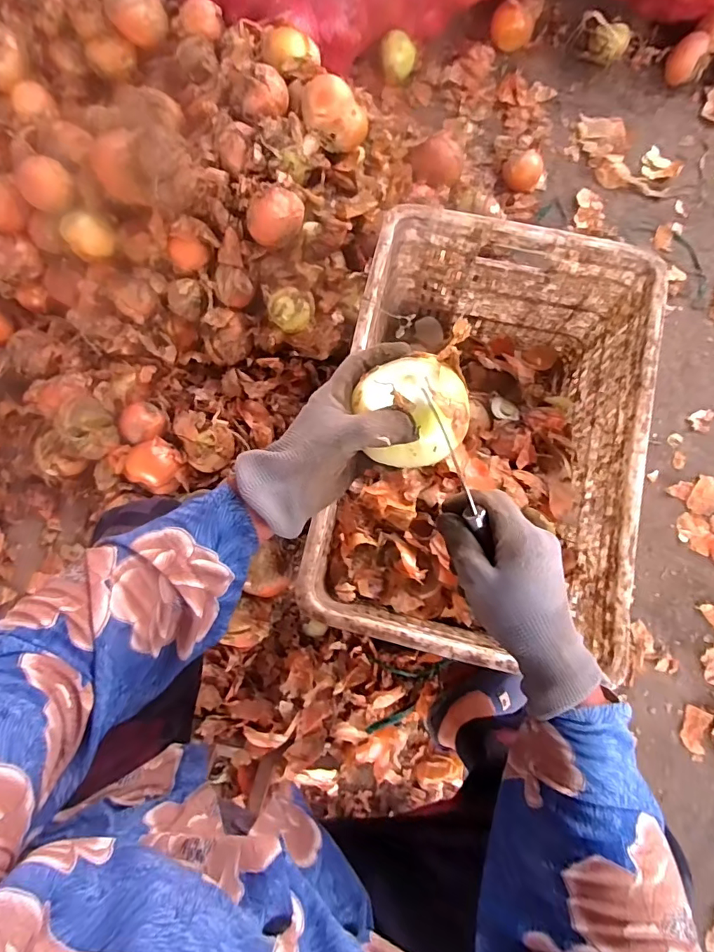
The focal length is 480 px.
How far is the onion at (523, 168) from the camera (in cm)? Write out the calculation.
Edge pixels: (523, 150), (523, 193)
Real size ≈ 8.2 cm
Apparent size = 193 − 150 = 43 px
Depth = focal length × real size ÷ apparent size = 480 × 8.2 ÷ 43 = 91.5 cm
